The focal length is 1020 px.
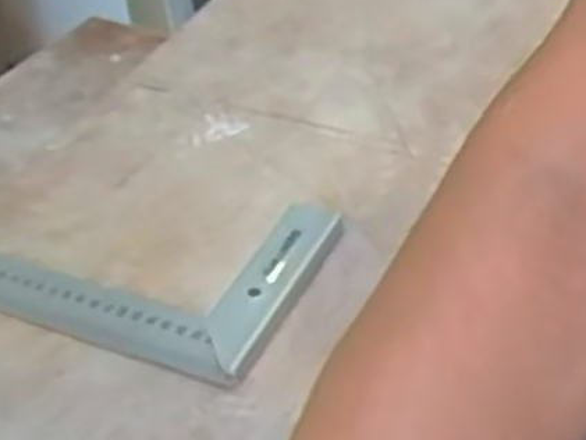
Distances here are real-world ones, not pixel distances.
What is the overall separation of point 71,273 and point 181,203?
0.084m

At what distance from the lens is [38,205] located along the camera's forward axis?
26.62 inches

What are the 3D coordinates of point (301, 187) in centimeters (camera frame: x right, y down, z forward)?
(0.5, -2.1, 65.9)

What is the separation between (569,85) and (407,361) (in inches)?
3.58

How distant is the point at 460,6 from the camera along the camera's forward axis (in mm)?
830

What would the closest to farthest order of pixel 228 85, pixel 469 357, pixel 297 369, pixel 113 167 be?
pixel 469 357 → pixel 297 369 → pixel 113 167 → pixel 228 85

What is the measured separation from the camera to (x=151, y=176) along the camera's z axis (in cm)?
68.7

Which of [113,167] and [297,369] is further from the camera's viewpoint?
[113,167]

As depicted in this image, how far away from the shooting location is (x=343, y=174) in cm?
66.7

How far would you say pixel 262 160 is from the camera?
0.683m

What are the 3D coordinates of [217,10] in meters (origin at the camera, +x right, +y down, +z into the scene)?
(-0.063, -0.175, 0.852)

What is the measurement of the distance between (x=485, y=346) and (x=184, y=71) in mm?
551

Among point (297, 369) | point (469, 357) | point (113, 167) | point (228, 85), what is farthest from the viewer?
point (228, 85)

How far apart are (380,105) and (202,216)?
0.160 m

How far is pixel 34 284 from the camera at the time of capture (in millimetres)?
614

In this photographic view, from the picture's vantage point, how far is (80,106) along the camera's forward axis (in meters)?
0.814

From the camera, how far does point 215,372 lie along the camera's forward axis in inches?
21.27

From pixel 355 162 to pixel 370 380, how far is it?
0.382m

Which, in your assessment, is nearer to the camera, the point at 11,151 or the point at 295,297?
the point at 295,297

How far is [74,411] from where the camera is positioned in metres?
0.546

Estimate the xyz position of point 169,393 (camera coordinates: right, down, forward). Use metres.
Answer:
(-0.065, 0.091, 0.542)

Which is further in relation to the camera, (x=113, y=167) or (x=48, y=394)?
(x=113, y=167)

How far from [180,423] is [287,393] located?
5.8 cm
